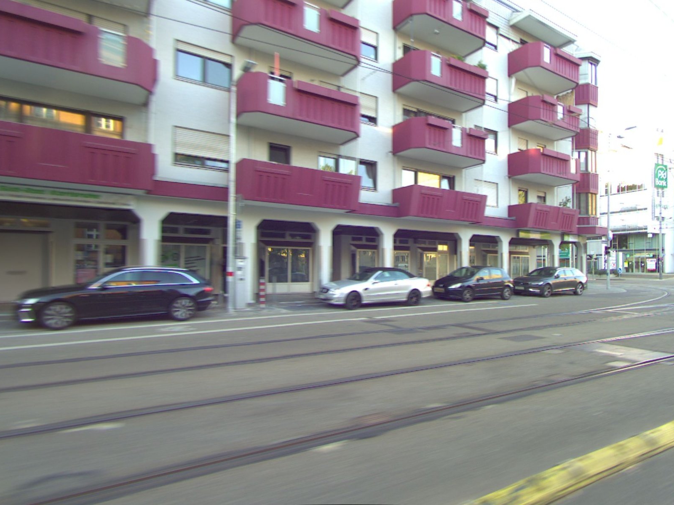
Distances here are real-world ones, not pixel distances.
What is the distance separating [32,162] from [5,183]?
1435 millimetres

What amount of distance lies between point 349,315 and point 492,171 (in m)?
14.4

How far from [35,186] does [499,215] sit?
64.4 feet

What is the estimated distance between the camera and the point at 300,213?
16.2m

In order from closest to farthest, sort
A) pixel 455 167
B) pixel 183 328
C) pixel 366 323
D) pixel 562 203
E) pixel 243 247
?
pixel 183 328 < pixel 366 323 < pixel 243 247 < pixel 455 167 < pixel 562 203

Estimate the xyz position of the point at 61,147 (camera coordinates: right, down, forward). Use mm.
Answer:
(-7193, -2630, 11130)

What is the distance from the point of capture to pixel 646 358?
20.8 feet

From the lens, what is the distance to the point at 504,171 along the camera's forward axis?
22839 millimetres

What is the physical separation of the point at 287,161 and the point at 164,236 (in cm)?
600

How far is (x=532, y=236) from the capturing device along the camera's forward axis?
23971 mm

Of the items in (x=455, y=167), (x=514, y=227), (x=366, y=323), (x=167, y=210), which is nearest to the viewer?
(x=366, y=323)

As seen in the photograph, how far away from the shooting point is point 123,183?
12.0 meters

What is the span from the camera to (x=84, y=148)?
11378 mm

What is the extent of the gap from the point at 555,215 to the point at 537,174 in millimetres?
2506

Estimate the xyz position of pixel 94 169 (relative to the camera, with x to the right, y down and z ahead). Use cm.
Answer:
(-661, -217, 1158)

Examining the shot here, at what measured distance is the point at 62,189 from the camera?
1216 centimetres

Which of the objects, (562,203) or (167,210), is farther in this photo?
(562,203)

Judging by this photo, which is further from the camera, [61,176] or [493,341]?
[61,176]

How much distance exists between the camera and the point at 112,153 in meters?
11.7

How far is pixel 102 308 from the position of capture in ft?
34.9

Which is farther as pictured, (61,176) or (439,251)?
(439,251)

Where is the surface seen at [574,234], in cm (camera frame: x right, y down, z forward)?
(1538, -113, 2630)

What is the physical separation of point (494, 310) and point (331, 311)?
5.20m
